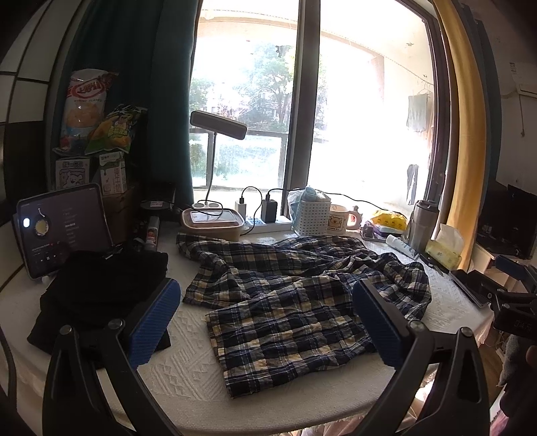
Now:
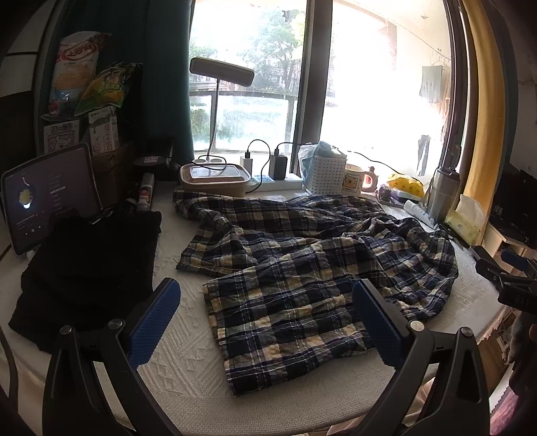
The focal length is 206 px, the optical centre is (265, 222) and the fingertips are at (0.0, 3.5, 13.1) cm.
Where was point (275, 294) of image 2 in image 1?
[263, 322]
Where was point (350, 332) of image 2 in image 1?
[325, 351]
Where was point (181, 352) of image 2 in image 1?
[188, 366]
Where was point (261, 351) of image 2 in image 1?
[252, 364]
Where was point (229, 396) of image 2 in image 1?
[228, 399]
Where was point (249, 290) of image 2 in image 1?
[243, 319]
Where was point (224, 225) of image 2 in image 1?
[221, 266]
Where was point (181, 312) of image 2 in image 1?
[188, 336]
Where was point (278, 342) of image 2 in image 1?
[265, 357]
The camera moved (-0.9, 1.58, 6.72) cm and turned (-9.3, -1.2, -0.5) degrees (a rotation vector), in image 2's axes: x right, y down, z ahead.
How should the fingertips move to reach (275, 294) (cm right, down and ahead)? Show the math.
Same point in image 1: (263, 322)
Lens distortion: too large to triangulate
Estimated depth ≈ 22.5 cm
Right of the camera ≈ 1.1 cm
Down from the camera ≈ 8.2 cm
From the fingertips = (right, down, depth) − fingertips = (1.1, 8.2, 22.5) − (0.0, 3.5, 13.1) = (1.1, 4.7, 9.4) cm
Between the fingers? no
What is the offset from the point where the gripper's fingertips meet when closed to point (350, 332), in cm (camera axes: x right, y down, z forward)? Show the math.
Same point in image 1: (325, 351)
Lens distortion: too large to triangulate
Estimated depth ≈ 19.2 cm
Right of the camera ≈ 9.4 cm
Down from the camera ≈ 12.3 cm
From the fingertips = (right, down, depth) − fingertips = (9.4, 12.3, 19.2) − (0.0, 3.5, 13.1) = (9.4, 8.8, 6.1) cm
Between the fingers? no
